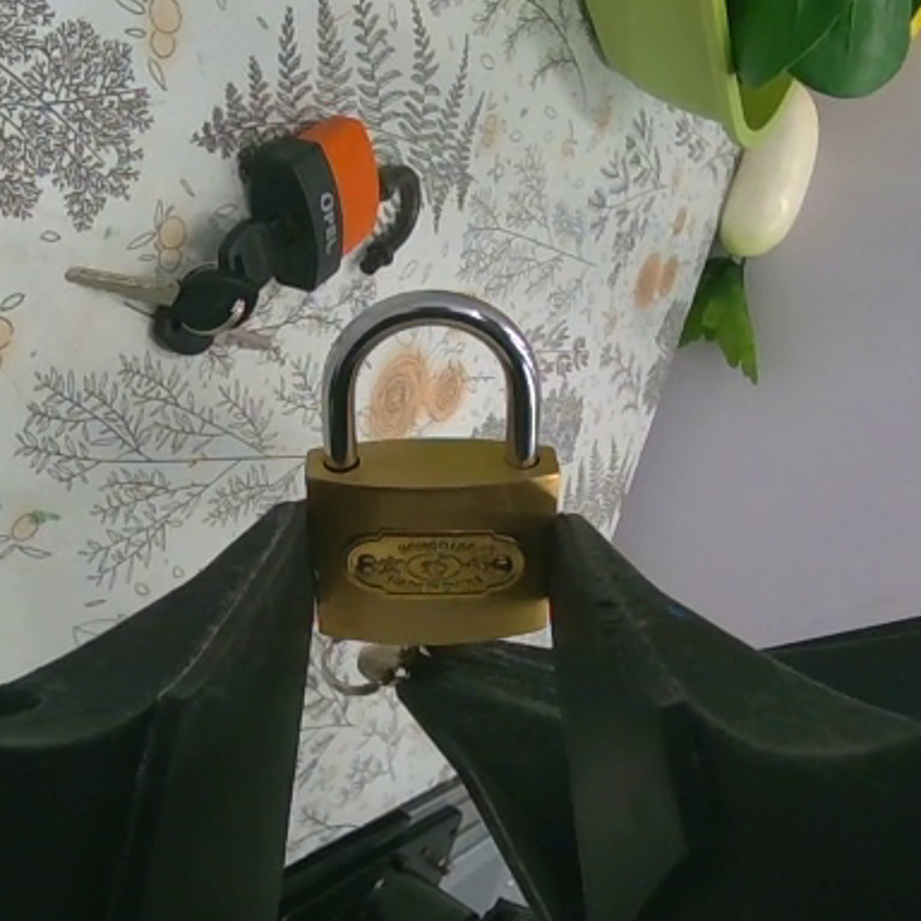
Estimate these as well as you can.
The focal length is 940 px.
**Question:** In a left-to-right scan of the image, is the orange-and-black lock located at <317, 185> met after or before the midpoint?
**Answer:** before

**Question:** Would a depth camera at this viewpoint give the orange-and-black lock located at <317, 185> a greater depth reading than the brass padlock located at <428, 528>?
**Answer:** yes

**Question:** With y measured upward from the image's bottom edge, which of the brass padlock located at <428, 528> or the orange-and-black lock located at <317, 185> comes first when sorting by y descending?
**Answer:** the orange-and-black lock

